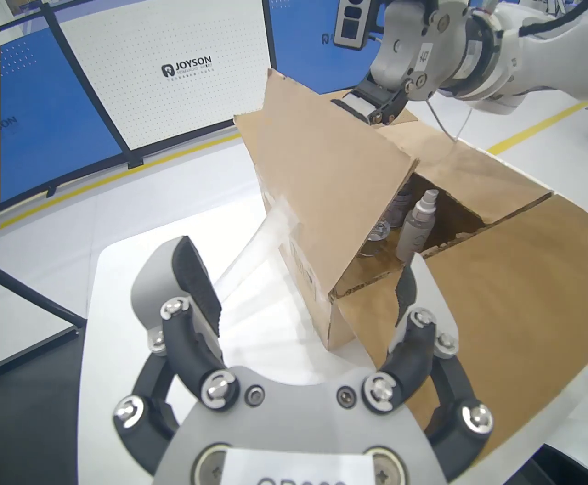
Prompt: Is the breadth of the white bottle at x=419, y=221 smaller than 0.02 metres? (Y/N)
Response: N

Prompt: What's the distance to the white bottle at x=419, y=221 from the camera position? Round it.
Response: around 0.30 metres

